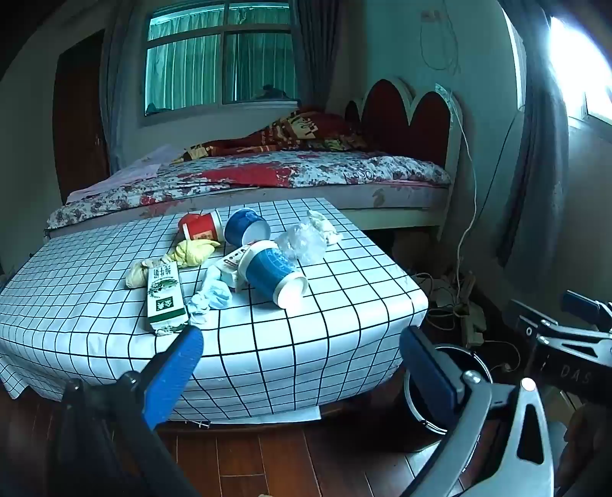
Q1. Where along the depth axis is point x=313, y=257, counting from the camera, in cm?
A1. 39.8 cm

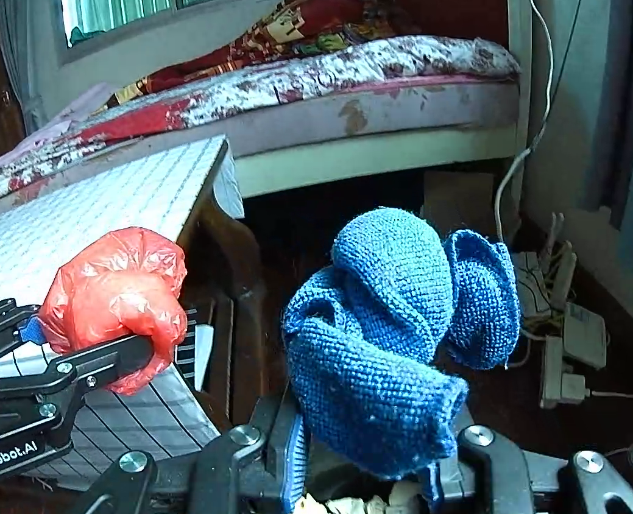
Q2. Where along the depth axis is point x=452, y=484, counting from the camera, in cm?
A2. 6.3 cm

